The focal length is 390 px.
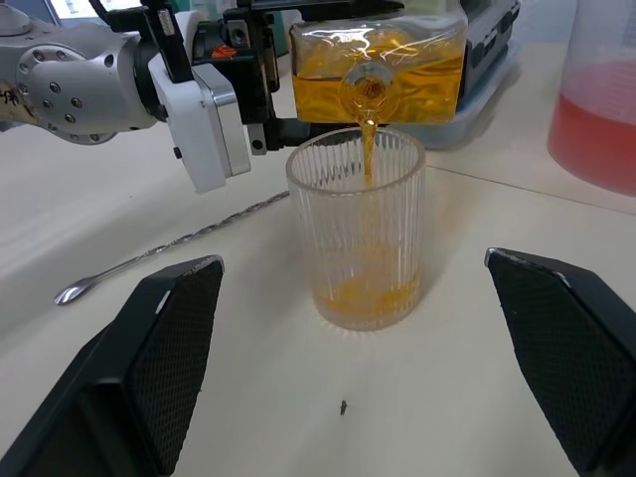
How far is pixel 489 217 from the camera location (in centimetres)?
28.7

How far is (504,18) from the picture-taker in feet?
1.328

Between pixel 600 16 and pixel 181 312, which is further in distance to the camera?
pixel 600 16

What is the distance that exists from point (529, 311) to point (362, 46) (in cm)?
14.4

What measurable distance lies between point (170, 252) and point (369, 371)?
178 mm

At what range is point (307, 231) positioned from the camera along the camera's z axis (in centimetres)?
18.8

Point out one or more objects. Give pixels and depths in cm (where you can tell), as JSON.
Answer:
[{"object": "square bottle", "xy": [377, 76], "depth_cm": 18.4}, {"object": "glass", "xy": [356, 241]}]

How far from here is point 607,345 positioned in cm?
6.1

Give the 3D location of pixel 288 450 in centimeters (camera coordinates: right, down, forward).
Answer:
(-1.4, 9.8, 17.5)

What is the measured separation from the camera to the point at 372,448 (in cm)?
17.1

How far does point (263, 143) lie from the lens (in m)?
0.234

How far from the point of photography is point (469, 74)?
337 mm

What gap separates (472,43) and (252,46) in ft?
0.717

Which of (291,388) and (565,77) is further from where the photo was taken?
(565,77)

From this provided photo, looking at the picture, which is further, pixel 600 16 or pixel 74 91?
pixel 600 16

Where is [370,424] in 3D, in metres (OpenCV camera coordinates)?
(0.024, 0.089, 0.180)

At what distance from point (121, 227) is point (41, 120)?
0.133 meters

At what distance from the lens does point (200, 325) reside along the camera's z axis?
8.5 centimetres
